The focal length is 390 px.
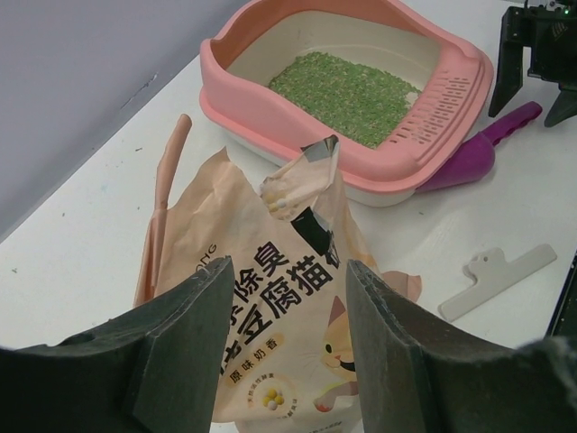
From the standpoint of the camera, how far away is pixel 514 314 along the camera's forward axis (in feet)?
1.340

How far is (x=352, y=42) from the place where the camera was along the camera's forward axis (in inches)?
24.99

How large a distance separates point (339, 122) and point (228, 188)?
366 mm

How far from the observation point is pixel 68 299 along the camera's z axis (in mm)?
529

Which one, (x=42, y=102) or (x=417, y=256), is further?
(x=42, y=102)

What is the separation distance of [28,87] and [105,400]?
0.673 metres

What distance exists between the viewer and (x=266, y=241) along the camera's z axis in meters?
0.293

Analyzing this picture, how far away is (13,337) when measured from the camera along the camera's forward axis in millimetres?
515

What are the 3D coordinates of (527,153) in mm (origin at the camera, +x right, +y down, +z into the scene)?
(320, -84, 508)

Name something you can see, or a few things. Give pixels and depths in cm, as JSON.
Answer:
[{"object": "pink strip", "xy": [160, 189], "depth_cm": 24.4}]

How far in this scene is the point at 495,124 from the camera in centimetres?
51.0

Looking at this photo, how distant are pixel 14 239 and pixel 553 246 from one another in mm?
740

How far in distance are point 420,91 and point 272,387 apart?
490 mm

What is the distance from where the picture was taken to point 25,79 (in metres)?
0.578

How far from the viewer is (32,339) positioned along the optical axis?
0.508m

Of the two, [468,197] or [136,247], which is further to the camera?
[136,247]

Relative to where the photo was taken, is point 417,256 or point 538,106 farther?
point 538,106

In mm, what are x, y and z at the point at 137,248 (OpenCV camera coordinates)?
(-210, 45, 551)
